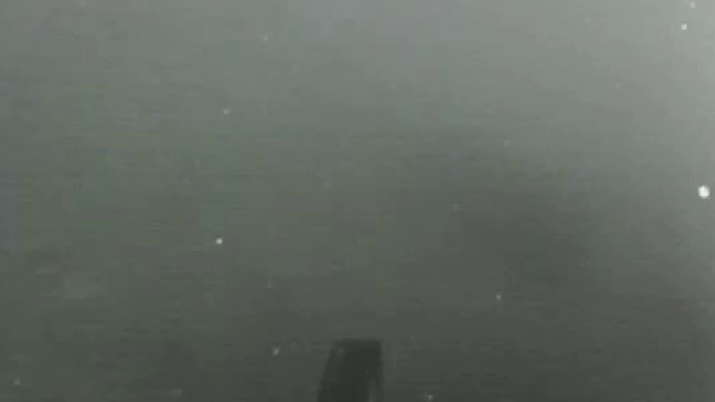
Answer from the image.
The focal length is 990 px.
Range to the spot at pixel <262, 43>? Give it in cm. Approx. 22.9 centimetres.
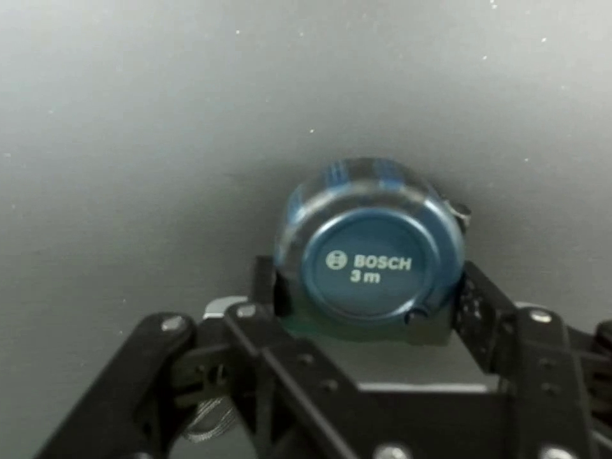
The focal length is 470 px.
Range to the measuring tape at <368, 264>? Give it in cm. Approx. 14.8 centimetres.
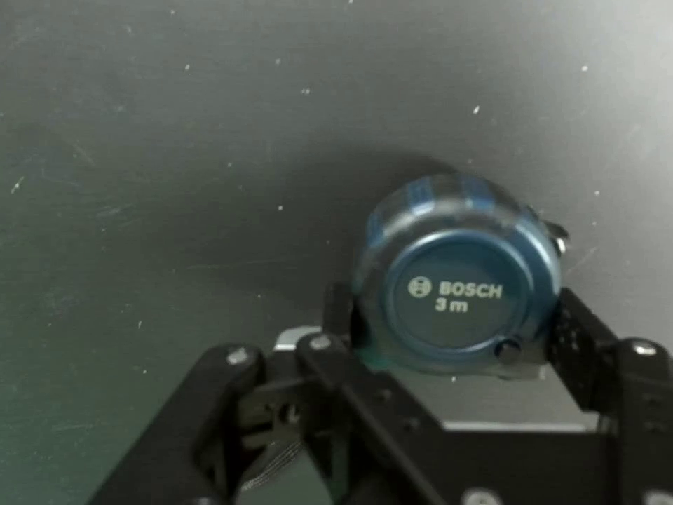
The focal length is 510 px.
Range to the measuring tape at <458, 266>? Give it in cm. Approx. 14.1 centimetres.
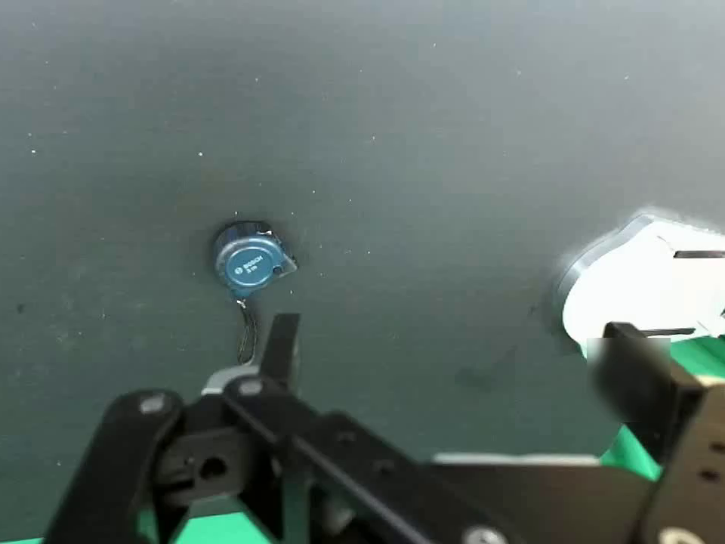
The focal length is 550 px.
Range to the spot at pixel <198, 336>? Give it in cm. Approx. 54.1 centimetres.
